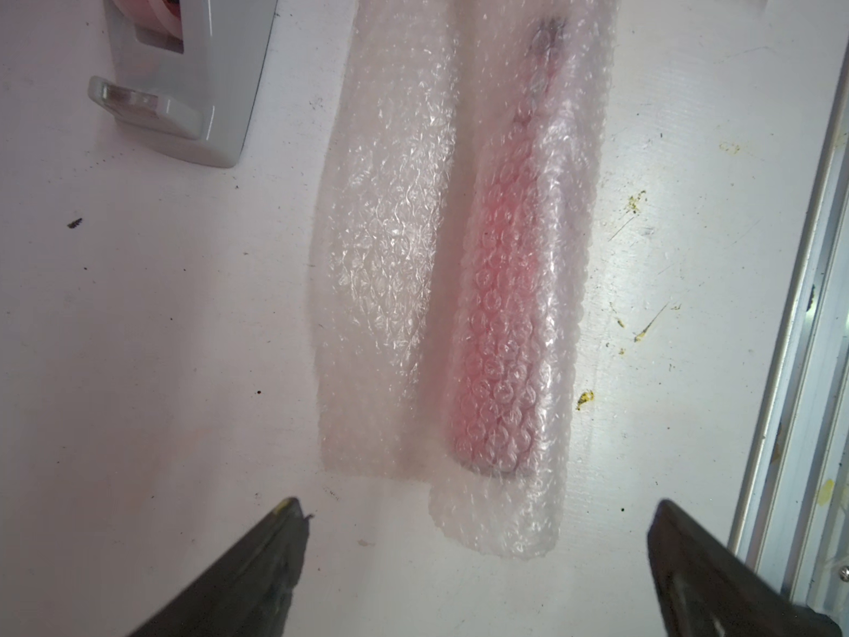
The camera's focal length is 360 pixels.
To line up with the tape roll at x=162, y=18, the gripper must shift left.
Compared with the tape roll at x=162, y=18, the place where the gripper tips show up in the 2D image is lower.
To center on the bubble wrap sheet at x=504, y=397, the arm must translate right.
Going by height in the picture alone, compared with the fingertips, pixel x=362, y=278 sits higher.
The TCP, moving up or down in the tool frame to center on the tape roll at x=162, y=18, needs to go 12.8 cm up.
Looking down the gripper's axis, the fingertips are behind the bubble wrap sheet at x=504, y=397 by 7.0 cm.
